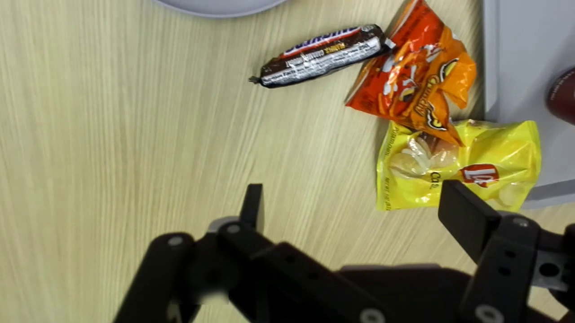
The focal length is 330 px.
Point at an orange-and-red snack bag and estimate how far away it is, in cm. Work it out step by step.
Position in the image: (408, 79)
Opposite edges: (403, 125), (440, 20)
Apparent size = sqrt((440 - 403)^2 + (125 - 20)^2) = 111 px
True size ≈ 9.5 cm
Depth = focal length * true size / apparent size = 330 * 9.5 / 111 = 28.2 cm
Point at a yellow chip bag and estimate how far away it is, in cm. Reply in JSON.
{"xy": [496, 162], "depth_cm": 32.5}
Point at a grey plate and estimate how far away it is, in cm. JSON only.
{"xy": [528, 25], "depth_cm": 30.9}
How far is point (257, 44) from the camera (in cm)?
32.8
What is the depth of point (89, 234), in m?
0.45
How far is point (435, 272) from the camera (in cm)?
9.2
